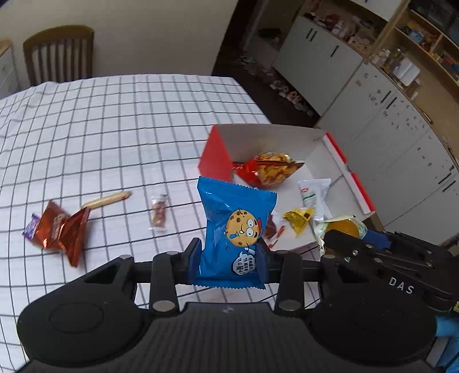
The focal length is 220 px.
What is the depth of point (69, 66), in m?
0.73
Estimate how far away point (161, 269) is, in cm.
8.4
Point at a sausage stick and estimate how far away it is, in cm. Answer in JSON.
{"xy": [109, 198], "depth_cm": 29.5}
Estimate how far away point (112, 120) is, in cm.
38.4
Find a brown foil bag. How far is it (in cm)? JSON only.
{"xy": [63, 229], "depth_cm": 21.0}
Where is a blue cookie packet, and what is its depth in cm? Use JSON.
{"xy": [235, 229], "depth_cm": 13.6}
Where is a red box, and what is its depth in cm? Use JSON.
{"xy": [215, 155], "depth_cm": 31.3}
